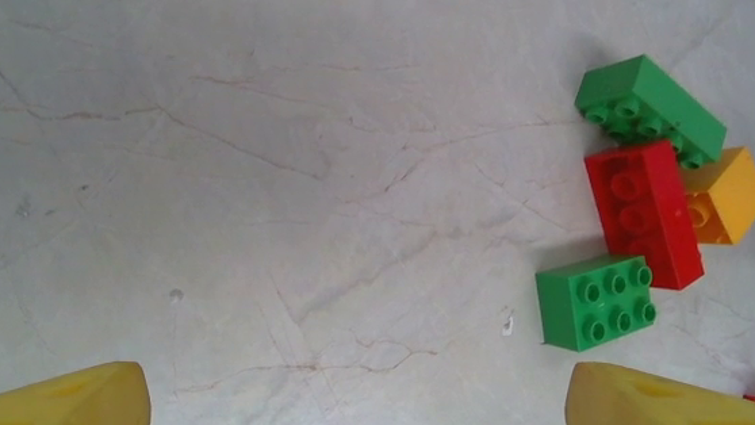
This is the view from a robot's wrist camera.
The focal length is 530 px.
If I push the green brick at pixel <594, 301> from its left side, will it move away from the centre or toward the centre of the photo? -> away from the centre
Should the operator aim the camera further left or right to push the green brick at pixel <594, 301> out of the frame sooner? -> left
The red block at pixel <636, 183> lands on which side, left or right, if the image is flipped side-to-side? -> left
